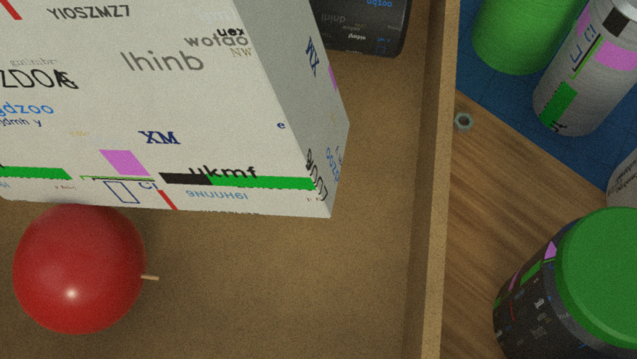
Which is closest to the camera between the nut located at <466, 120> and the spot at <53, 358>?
spot at <53, 358>
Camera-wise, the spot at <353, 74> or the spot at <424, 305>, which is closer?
spot at <424, 305>
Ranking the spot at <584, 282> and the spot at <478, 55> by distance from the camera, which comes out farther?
spot at <478, 55>
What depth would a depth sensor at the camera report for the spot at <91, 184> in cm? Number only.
36.0
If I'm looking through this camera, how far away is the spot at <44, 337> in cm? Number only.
41.3
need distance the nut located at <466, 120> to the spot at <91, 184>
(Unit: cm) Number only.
26.8
